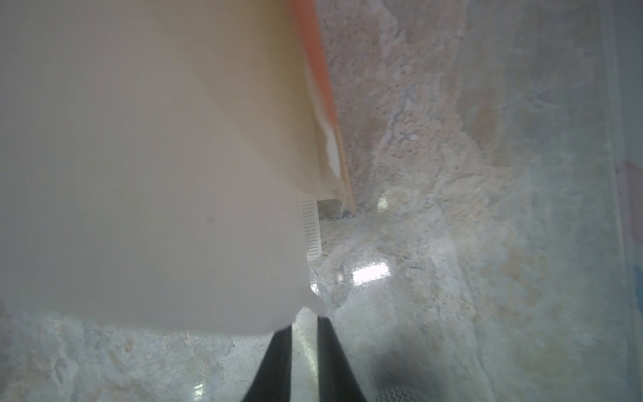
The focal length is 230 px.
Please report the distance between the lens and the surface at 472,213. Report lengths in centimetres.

about 11.0cm

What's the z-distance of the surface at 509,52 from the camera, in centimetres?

about 9.2cm

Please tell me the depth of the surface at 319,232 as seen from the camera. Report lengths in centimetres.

about 12.2cm

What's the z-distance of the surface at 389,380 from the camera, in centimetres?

about 14.1cm

